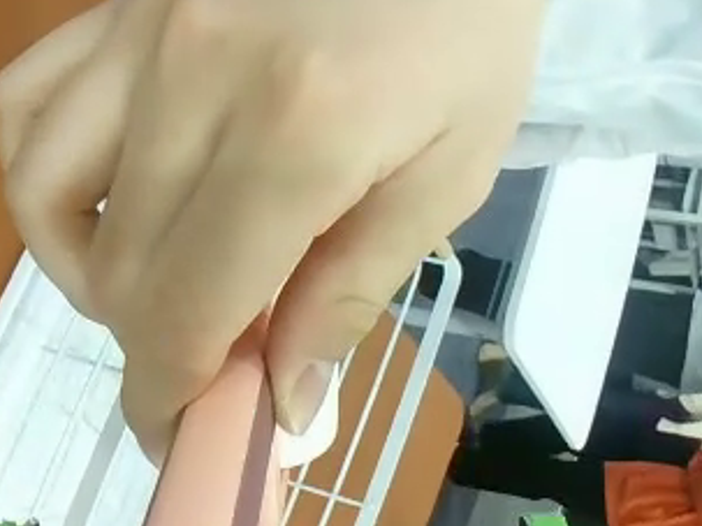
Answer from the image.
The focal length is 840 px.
Tell me how far it is between point 114,427 and point 211,128.
a) 27.8 centimeters
b) 50.0 centimeters
a

Is point 357,453 in excess of 220 centimeters from the lens?
a) Yes
b) No
b

Quick check: how far is point 357,453 from point 633,40?
a) 81.0 centimeters
b) 52.9 centimeters
c) 124.1 centimeters
b

distance from camera to point 211,128?
a) 5.8 centimeters
b) 9.9 centimeters
c) 29.2 centimeters
d) 17.0 centimeters
d

